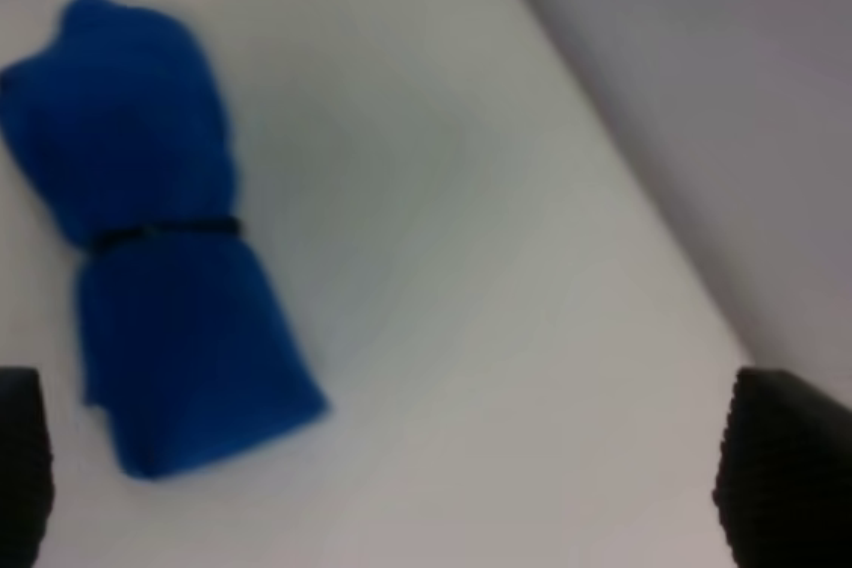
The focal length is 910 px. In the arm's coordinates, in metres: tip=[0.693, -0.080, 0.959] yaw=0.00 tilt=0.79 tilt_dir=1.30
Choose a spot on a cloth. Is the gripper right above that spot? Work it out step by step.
Cloth: pixel (150, 311)
Where the gripper would land: (221, 512)
Gap right in the picture ≈ -0.029 m
Gap up in the picture ≈ 0.057 m
Picture right, in the arm's axes = (cos(yaw), sin(yaw)) = (cos(0.00), sin(0.00)) = (1.000, 0.000)
Picture up, in the arm's axes = (-sin(yaw), cos(yaw)) = (0.000, 1.000)
Move = gap right · picture right + gap up · picture up = -0.029 · (1.000, 0.000) + 0.057 · (0.000, 1.000) = (-0.029, 0.057) m
New position = tip + move = (0.693, -0.080) + (-0.029, 0.057) = (0.664, -0.023) m
Distance to move = √((-0.029)² + 0.057²) = 0.064 m
Lined up (within 0.02 m)? 0.064 ≥ 0.02, so no
